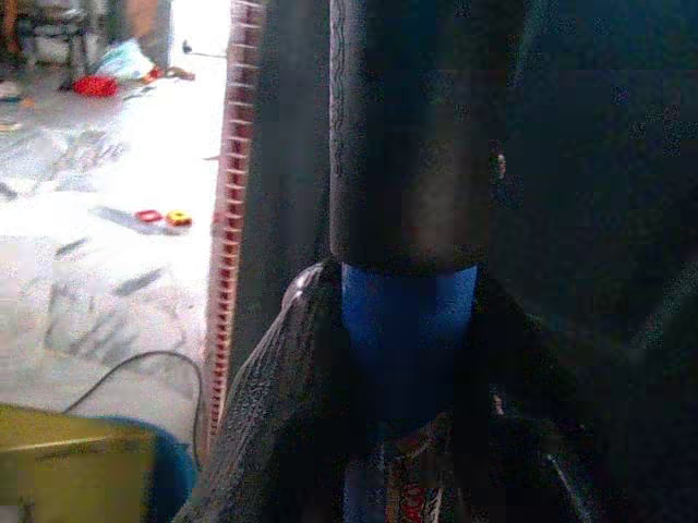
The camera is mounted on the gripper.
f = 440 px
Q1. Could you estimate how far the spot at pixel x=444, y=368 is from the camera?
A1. roughly 6.9 cm

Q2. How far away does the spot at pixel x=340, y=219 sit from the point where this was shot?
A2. roughly 6.2 cm

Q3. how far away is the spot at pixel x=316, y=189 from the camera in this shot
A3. roughly 46.6 cm

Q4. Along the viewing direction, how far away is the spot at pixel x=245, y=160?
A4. roughly 44.1 cm

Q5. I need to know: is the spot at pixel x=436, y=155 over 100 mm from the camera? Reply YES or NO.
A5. NO

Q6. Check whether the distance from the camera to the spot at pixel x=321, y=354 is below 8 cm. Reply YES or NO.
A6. YES

